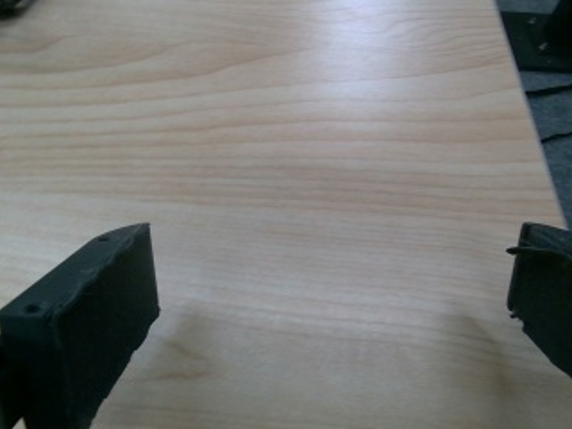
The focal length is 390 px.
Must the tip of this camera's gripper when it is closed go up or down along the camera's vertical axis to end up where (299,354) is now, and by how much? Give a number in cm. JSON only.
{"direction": "down", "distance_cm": 3.0}

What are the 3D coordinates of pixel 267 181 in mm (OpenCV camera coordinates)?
(-6, -11, 133)

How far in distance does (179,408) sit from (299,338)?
34mm

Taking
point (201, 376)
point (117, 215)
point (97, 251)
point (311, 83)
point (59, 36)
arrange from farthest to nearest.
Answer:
point (59, 36)
point (311, 83)
point (117, 215)
point (201, 376)
point (97, 251)

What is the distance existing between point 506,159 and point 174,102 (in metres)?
0.127

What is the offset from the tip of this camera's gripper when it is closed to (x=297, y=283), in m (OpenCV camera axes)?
(-0.009, 0.013, 0.001)

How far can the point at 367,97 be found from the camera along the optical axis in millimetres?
153

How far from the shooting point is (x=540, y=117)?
1122 millimetres

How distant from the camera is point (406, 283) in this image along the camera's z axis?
111mm

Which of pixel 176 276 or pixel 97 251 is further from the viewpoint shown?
pixel 176 276

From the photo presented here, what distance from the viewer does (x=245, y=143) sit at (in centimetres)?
14.2

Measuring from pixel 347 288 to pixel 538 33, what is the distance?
5.360 feet

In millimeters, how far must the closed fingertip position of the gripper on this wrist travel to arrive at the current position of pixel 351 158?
38

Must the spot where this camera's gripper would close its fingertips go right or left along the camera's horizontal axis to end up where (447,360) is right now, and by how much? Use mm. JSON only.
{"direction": "right", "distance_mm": 29}

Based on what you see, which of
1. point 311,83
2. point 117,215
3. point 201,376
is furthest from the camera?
point 311,83

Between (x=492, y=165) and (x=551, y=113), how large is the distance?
1.264m

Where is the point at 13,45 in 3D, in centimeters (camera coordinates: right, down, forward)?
(-12.4, -7.7, 18.0)

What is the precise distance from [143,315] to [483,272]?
0.304 ft

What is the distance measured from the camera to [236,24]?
183mm

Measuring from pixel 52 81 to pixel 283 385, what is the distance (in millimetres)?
154

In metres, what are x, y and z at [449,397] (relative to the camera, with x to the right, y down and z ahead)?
(0.041, 0.046, 0.095)

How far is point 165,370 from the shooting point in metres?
0.101

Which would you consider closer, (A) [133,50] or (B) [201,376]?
(B) [201,376]

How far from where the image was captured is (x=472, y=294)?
108 millimetres

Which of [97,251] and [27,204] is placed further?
[27,204]

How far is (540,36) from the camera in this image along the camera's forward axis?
4.307 feet

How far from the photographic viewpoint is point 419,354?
0.330 feet
